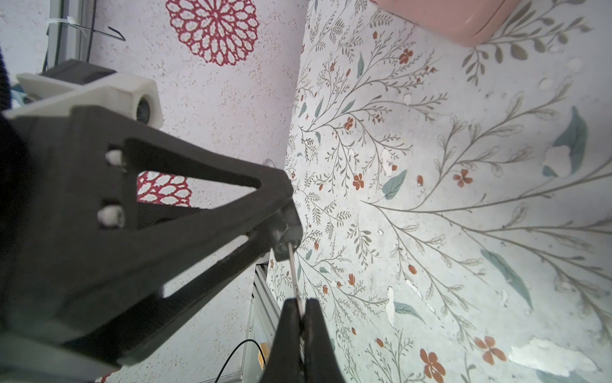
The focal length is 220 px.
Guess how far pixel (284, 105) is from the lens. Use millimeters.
521 millimeters.
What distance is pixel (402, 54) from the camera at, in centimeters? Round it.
22 centimeters.
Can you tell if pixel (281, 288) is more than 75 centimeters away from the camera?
No.
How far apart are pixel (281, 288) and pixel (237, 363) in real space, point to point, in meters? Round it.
0.34 meters.
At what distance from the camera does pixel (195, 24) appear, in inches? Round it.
16 inches.
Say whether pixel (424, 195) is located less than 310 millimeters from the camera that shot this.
Yes.
